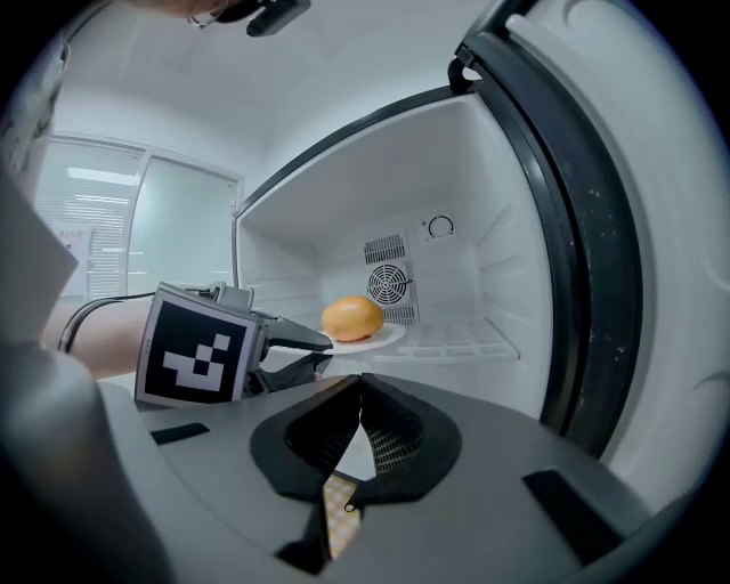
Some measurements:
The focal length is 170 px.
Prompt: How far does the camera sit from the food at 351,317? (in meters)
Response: 0.235

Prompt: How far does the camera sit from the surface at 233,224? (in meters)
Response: 0.270

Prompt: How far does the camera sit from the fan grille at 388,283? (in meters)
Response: 0.366

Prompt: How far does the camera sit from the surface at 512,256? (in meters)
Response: 0.126

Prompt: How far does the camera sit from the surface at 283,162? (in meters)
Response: 1.342

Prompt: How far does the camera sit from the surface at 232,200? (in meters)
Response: 1.344

